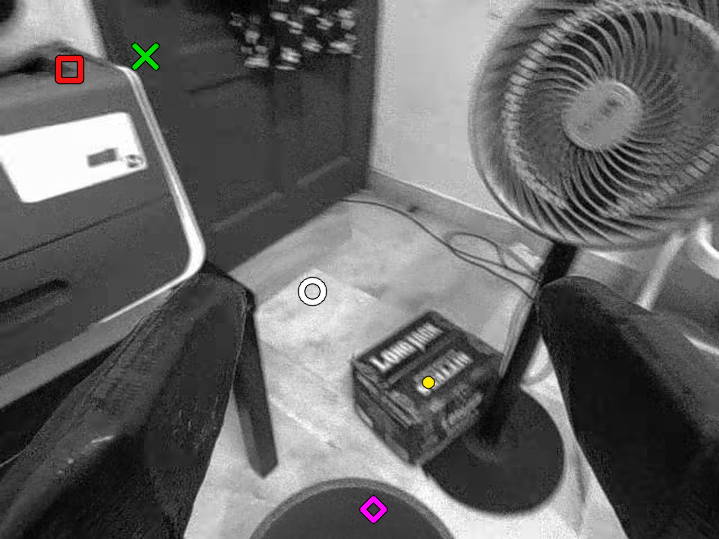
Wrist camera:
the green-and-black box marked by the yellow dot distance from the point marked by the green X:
80.0 centimetres
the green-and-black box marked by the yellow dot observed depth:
81.3 centimetres
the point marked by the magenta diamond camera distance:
59.7 centimetres
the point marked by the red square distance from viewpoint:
40.5 centimetres
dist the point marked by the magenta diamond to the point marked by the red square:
59.7 centimetres
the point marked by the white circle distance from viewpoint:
119.8 centimetres
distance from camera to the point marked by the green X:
86.1 centimetres
